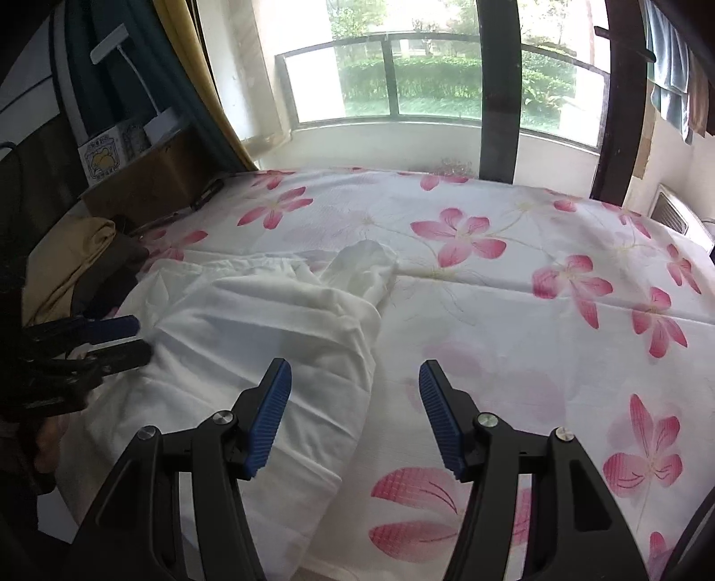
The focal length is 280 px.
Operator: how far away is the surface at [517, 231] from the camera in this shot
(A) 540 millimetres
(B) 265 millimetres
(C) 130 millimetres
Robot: (B) 265 millimetres
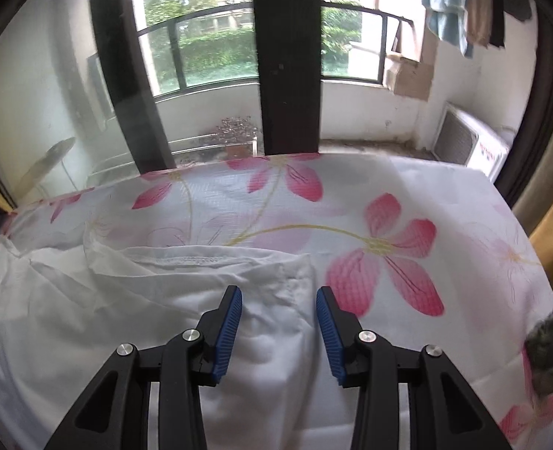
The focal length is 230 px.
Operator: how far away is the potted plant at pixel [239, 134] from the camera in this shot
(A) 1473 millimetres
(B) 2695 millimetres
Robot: (A) 1473 millimetres
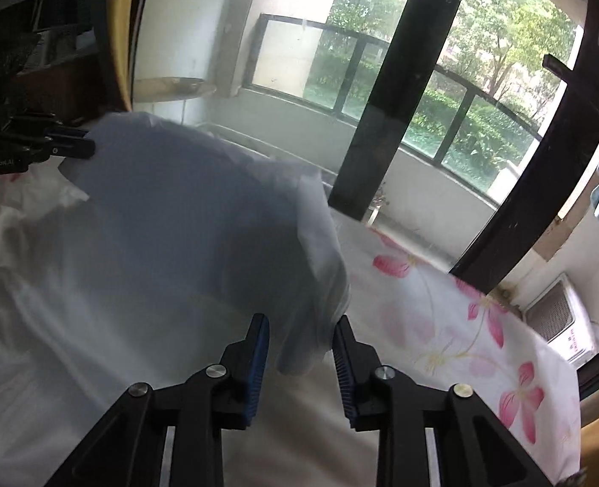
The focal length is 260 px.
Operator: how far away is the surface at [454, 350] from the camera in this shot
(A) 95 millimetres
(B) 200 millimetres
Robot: (B) 200 millimetres
